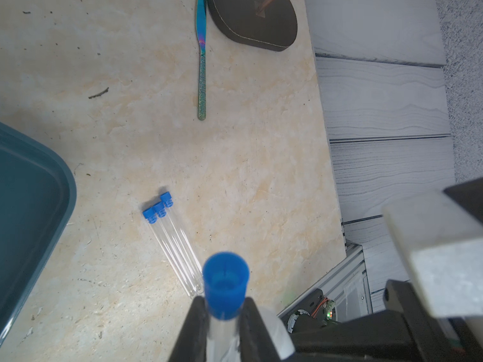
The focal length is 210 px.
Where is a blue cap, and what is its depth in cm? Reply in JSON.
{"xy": [225, 268], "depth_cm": 7.6}
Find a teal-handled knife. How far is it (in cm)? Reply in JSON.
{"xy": [201, 20], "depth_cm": 37.2}
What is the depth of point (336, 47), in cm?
54.2
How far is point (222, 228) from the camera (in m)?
0.386
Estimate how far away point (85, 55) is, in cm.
28.2
